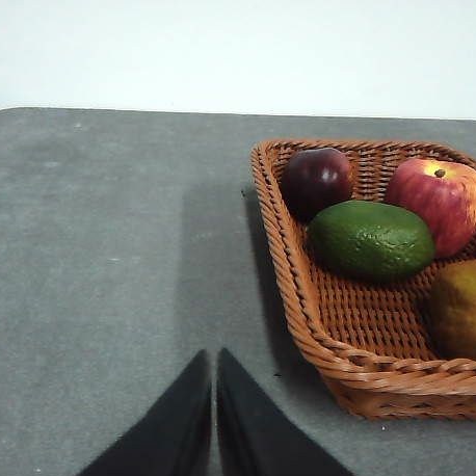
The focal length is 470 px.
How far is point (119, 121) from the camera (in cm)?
65.4
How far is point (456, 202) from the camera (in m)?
0.331
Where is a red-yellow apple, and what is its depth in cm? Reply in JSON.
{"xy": [443, 191], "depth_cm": 33.3}
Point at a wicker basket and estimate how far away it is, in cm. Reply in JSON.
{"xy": [360, 332], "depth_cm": 29.4}
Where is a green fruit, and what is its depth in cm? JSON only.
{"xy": [367, 239], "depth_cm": 31.1}
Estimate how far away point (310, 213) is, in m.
0.393
